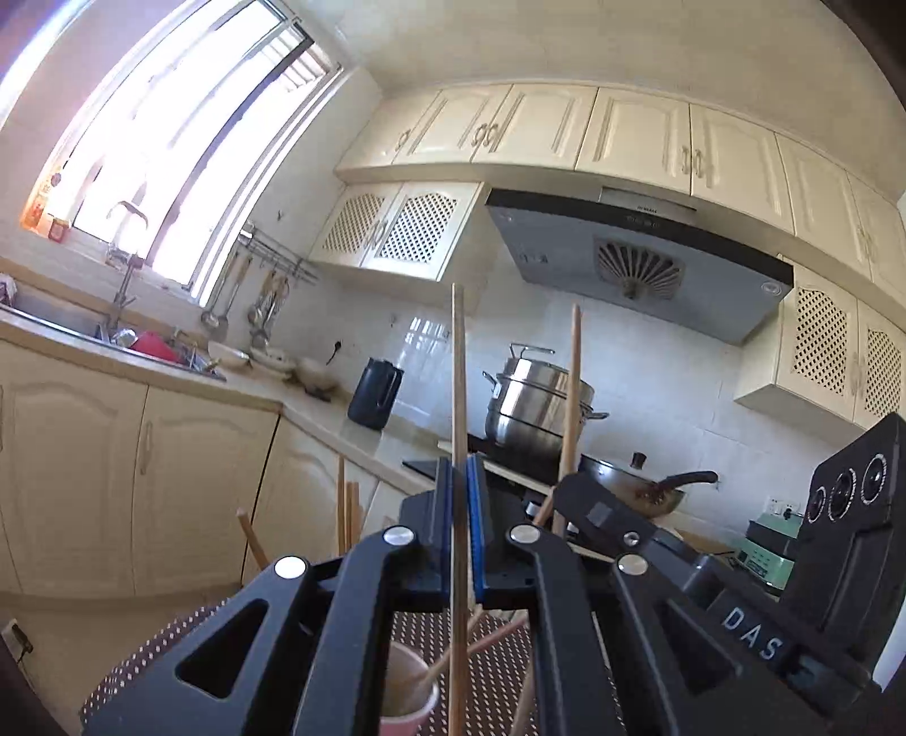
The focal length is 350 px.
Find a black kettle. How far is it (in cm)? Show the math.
Pixel: (379, 384)
Edges: (357, 386), (394, 400)
Apparent size = sqrt((394 - 357)**2 + (400 - 386)**2) = 40 px
Actual size ~ 13.5 cm
Depth = focal length * actual size / apparent size = 350 * 13.5 / 40 = 118.1 cm
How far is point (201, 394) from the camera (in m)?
0.689
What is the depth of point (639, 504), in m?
0.675
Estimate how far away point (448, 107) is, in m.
1.186
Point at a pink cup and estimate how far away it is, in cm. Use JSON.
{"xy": [404, 663], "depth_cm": 17.3}
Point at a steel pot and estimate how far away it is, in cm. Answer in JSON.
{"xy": [649, 496], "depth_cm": 66.0}
